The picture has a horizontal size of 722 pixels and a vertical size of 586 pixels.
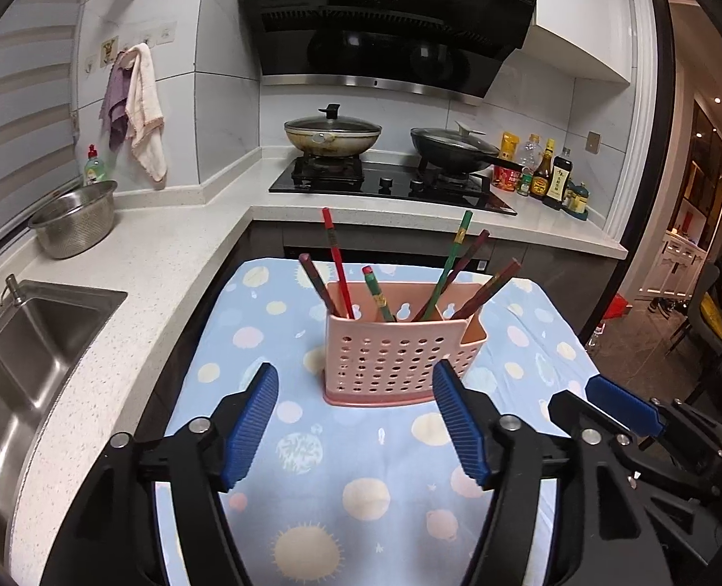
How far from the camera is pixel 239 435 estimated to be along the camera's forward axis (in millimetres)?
76

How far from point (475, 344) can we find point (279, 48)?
3.632ft

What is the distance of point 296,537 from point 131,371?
25.9 cm

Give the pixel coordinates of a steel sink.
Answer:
[24, 350]

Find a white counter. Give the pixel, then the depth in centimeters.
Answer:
[159, 262], 44.7 centimeters

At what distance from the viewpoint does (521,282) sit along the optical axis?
58.9 centimetres

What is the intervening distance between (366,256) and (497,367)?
18.87 inches

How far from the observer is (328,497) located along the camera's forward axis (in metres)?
0.249

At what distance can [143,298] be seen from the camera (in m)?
0.366

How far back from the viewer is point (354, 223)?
0.722m

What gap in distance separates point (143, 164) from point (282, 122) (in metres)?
0.663

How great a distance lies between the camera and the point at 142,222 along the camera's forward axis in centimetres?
57.6

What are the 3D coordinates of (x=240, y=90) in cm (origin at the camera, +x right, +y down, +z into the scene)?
(-40.1, -68.1, 77.2)

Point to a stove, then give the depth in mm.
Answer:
(391, 181), 811 mm

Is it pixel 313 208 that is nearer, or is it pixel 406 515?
pixel 406 515

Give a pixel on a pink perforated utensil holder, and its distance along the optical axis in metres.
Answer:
(401, 355), 0.296 metres

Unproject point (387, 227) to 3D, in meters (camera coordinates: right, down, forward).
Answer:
(0.067, -0.166, 0.739)

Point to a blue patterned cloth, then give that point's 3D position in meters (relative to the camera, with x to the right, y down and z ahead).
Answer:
(304, 456), at (-0.060, 0.178, 0.283)

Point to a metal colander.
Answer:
(74, 217)

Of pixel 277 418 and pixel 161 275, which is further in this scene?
pixel 161 275

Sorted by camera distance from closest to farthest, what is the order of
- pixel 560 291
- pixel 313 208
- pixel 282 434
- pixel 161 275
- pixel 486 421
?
pixel 486 421 < pixel 282 434 < pixel 161 275 < pixel 313 208 < pixel 560 291

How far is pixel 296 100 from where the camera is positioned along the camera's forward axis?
100.0cm

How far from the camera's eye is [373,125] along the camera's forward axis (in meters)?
0.863
